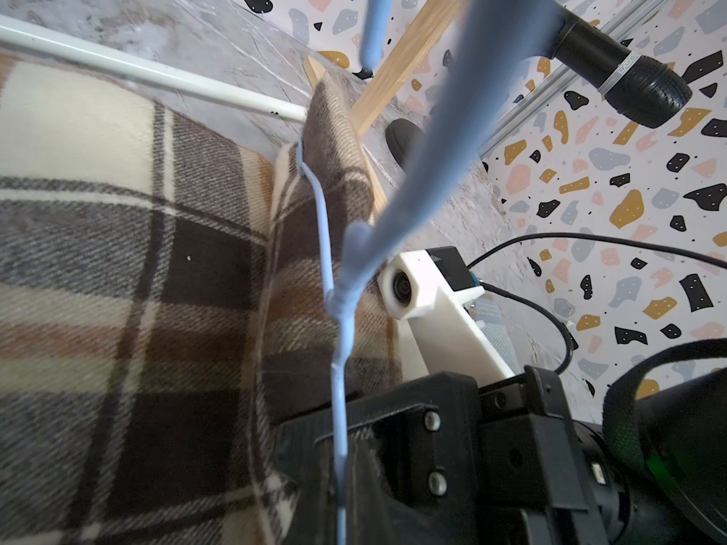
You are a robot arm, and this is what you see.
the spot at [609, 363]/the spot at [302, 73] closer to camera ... the spot at [302, 73]
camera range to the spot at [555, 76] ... 25 in
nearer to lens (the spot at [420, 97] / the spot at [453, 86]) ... the spot at [453, 86]
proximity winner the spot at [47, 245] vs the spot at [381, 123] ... the spot at [47, 245]
